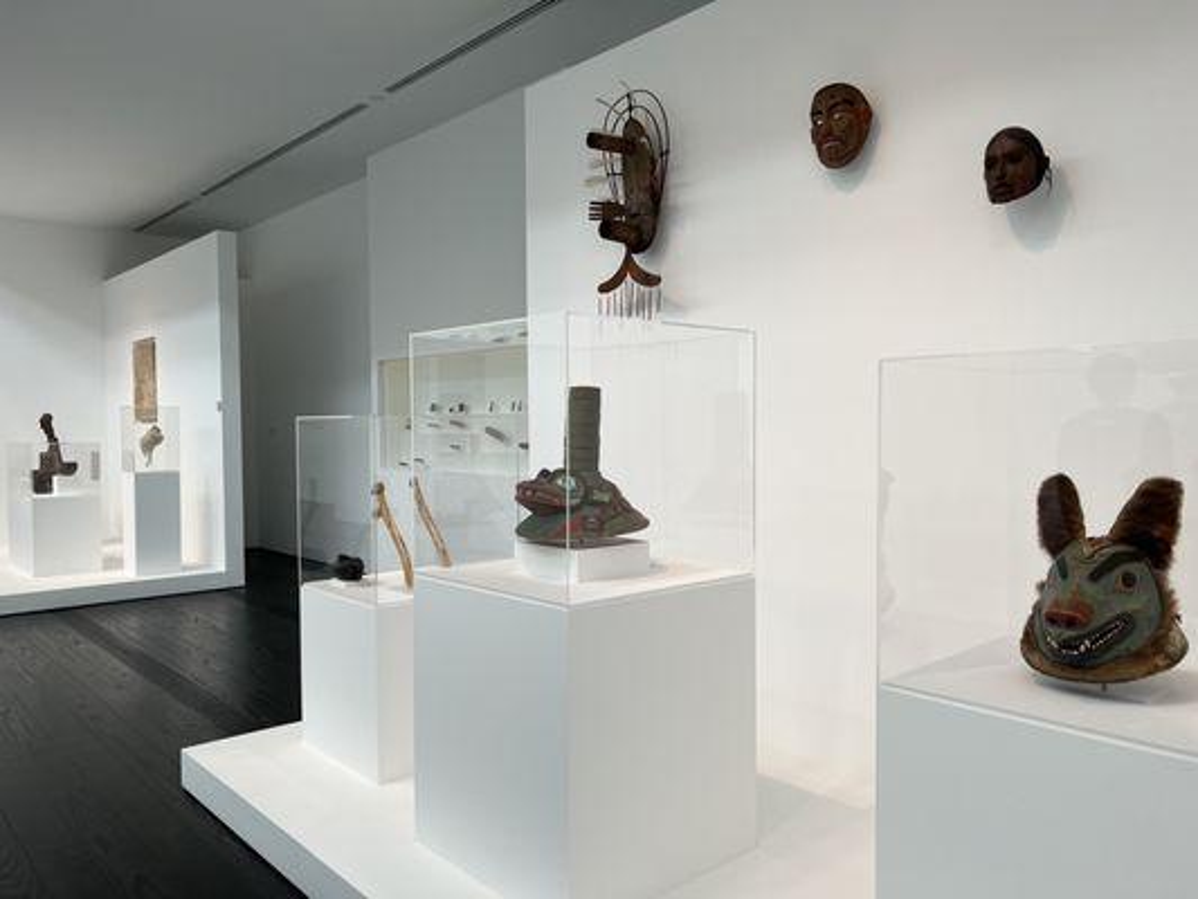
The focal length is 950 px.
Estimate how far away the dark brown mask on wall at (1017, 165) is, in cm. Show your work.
Edges: (1010, 126), (1010, 203)
Physical size ≈ 20.2 cm
Size in pixels = 203 − 126 = 77 px
Distance from the camera = focal length × physical size ÷ size in pixels = 950 × 20.2 ÷ 77 = 249.2 cm
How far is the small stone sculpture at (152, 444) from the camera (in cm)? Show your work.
Edges: (162, 430), (143, 465)
Physical size ≈ 29.9 cm
Size in pixels = √((162 − 143)² + (465 − 430)²) = 40 px
Distance from the camera = focal length × physical size ÷ size in pixels = 950 × 29.9 ÷ 40 = 710.1 cm
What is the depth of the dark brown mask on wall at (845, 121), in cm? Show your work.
Edges: (840, 82), (840, 170)
Physical size ≈ 26.8 cm
Size in pixels = 170 − 82 = 88 px
Distance from the camera = focal length × physical size ÷ size in pixels = 950 × 26.8 ÷ 88 = 289.3 cm
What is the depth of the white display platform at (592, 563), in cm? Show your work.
Edges: (516, 561), (653, 559)
Physical size ≈ 33.0 cm
Size in pixels = √((653 − 516)² + (561 − 559)²) = 137 px
Distance from the camera = focal length × physical size ÷ size in pixels = 950 × 33.0 ÷ 137 = 228.8 cm
